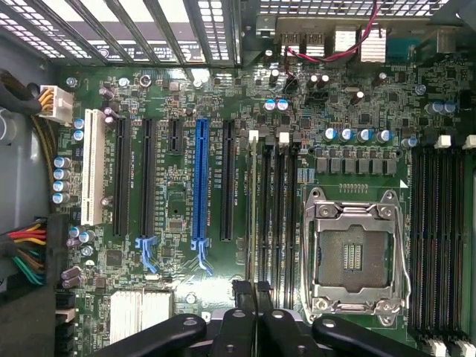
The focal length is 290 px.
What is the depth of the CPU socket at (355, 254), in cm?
21.7
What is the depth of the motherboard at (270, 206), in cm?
22.2
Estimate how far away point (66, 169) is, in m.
0.226
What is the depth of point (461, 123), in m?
0.222
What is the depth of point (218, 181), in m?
0.225
